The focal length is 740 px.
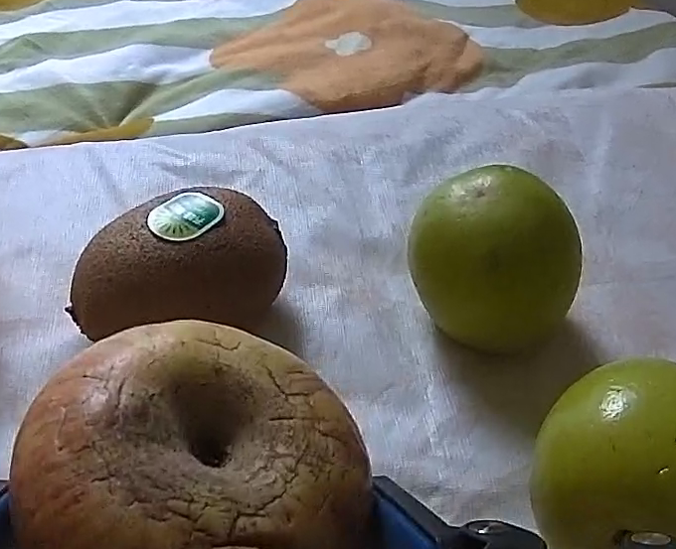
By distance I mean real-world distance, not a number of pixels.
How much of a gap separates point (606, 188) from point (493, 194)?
0.347 feet

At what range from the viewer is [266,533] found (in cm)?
10.9

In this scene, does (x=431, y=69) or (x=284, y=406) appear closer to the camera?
(x=284, y=406)

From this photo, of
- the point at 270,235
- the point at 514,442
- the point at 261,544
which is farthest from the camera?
the point at 270,235

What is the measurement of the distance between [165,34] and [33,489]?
2.525 ft

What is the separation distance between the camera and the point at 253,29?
0.810 meters

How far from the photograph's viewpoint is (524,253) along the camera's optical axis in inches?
7.89

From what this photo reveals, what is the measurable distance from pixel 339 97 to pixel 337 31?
0.498 feet

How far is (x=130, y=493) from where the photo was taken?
106 mm

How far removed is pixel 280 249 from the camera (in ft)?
0.711

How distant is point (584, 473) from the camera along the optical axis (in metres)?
0.146

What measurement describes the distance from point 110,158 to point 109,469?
0.664 ft

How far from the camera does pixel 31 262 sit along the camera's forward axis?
9.38 inches

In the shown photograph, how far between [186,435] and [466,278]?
105 millimetres

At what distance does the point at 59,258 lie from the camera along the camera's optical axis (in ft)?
0.787

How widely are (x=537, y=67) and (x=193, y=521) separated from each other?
740mm

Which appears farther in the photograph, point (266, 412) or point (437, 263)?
point (437, 263)

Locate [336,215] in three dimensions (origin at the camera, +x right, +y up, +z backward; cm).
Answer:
(0.0, 2.1, -26.1)

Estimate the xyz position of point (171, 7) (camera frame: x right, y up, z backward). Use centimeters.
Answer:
(-19.2, 33.0, -85.0)

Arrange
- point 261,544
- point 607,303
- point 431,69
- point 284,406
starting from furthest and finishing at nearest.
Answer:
point 431,69
point 607,303
point 284,406
point 261,544

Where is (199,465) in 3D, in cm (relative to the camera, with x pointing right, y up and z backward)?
(-2.2, -3.1, -11.6)

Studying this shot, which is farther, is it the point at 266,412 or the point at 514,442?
the point at 514,442

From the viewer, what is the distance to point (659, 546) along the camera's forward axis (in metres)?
0.096
